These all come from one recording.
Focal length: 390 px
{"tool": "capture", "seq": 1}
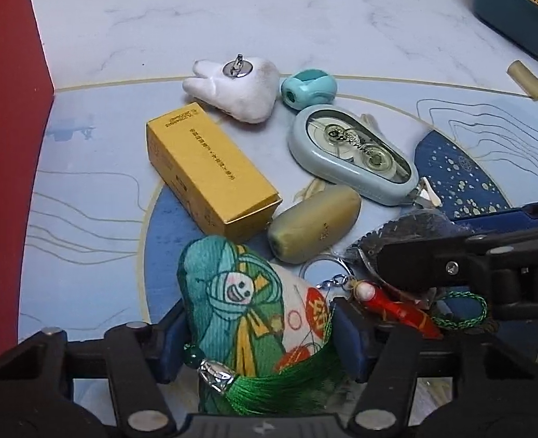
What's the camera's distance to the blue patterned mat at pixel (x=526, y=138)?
about 29.1 centimeters
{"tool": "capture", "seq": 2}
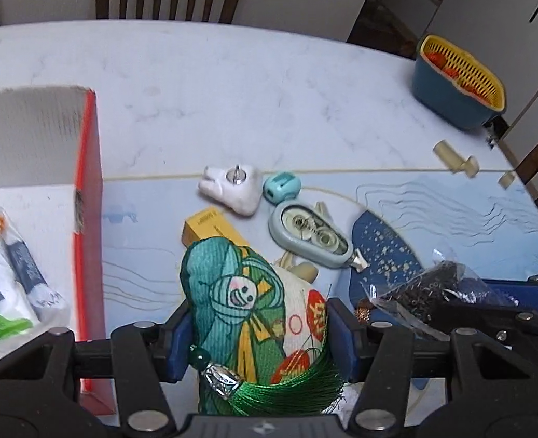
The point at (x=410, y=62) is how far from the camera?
about 66.7 centimeters
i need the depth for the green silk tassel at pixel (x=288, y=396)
about 12.3 centimeters
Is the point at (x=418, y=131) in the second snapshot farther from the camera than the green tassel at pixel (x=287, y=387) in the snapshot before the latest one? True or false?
true
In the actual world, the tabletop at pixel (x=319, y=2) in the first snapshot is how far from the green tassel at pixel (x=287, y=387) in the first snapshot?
about 34.4 centimeters
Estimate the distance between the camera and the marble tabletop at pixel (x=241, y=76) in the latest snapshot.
about 48.4 centimeters
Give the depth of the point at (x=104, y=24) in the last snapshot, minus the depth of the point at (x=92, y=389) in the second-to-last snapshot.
33.6 centimeters
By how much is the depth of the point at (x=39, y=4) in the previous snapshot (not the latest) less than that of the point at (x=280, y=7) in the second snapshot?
93.1 centimeters
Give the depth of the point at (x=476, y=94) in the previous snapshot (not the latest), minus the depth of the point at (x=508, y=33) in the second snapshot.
-145.7 centimeters
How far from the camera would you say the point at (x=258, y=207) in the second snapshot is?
about 36.9 centimeters
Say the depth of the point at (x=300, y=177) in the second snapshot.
about 40.8 centimeters
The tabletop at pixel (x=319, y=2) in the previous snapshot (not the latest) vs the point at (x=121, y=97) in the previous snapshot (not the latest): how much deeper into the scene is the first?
about 10.4 centimeters
